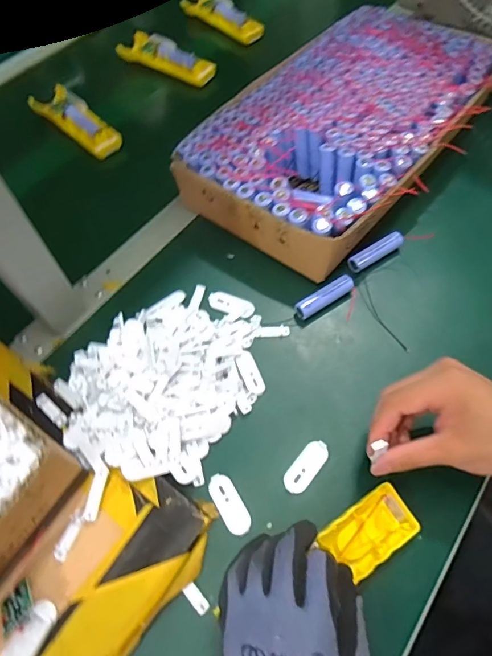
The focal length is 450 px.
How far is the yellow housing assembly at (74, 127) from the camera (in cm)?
63.5
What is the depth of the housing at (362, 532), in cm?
34.6
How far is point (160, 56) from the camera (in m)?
0.68
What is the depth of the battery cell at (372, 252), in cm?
49.4
